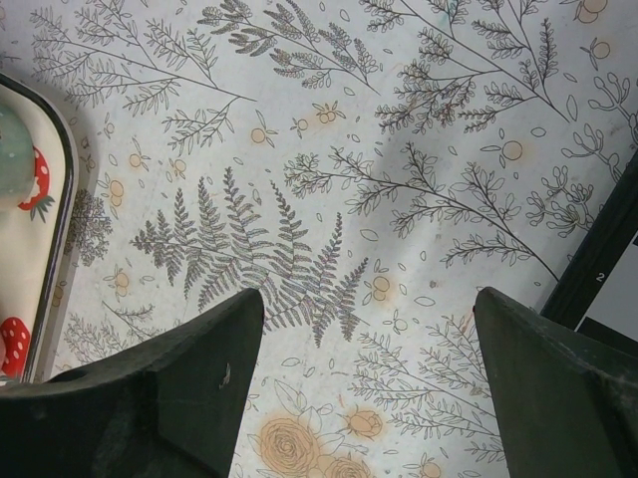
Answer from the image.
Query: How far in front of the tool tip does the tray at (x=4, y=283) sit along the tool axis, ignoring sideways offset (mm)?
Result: 97 mm.
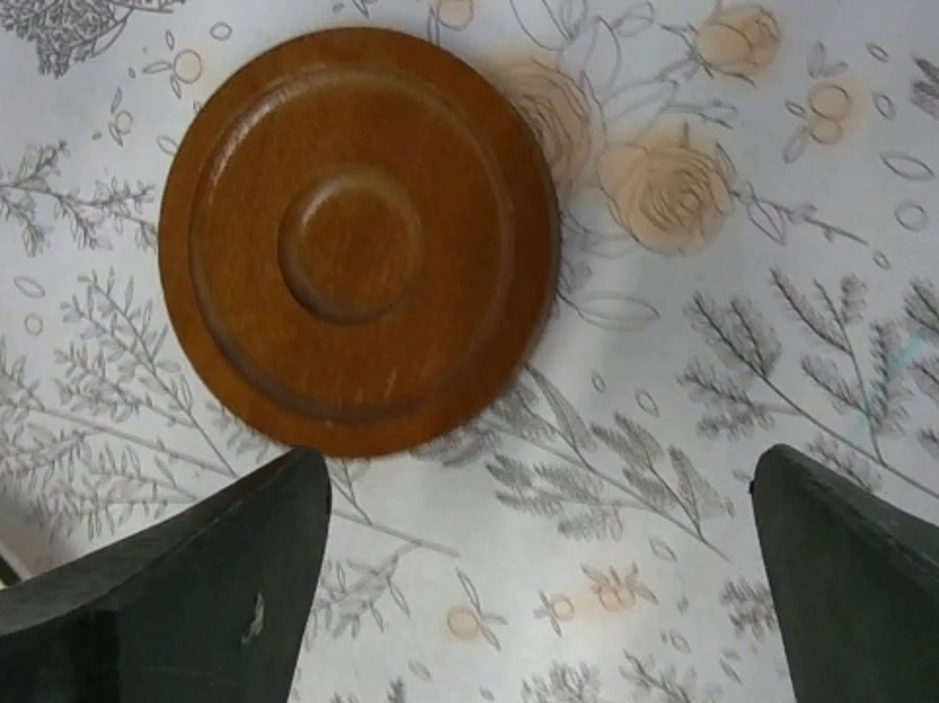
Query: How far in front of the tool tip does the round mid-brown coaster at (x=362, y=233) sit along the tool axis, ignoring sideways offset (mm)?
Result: 83 mm.
